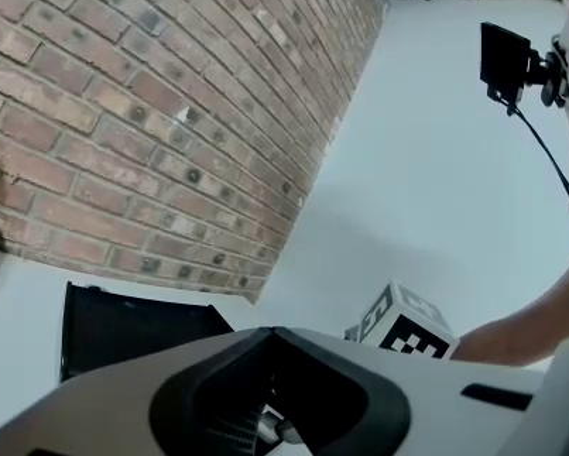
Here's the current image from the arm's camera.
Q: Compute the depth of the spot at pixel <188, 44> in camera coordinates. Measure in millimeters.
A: Approx. 343 millimeters
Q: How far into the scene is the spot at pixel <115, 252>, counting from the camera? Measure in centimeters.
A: Approx. 38.1 centimeters
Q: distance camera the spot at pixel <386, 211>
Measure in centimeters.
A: Approx. 66.6 centimeters
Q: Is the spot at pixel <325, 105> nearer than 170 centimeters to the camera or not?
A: Yes
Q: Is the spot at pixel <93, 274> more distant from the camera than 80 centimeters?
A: No
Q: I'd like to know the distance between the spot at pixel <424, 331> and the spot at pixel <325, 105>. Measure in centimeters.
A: Approx. 79.7 centimeters
